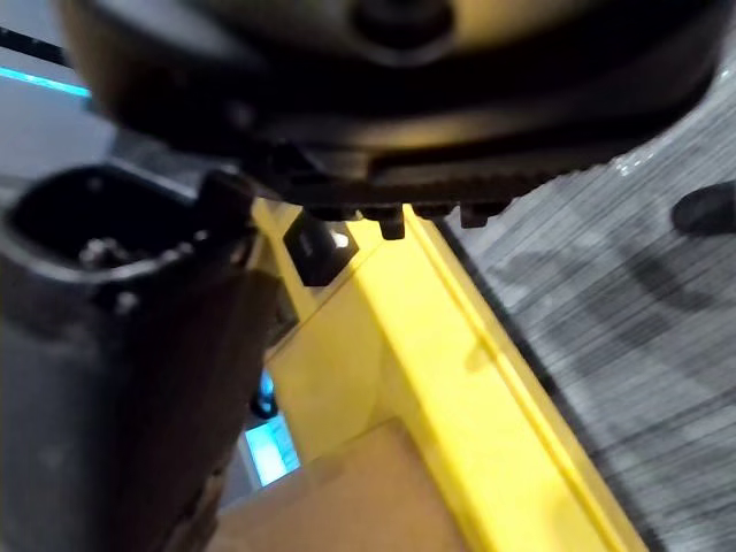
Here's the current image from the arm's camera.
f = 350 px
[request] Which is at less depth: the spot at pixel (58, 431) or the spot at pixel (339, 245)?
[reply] the spot at pixel (58, 431)
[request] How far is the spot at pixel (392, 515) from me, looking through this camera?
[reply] 17.8 inches
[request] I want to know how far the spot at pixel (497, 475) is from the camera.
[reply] 19.4 inches
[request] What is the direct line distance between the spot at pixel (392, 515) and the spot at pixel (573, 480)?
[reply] 9.1 inches
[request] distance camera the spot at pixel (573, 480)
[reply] 17.2 inches
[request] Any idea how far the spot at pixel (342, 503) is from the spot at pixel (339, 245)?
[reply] 15.2 inches
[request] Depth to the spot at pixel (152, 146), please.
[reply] 1.8 inches
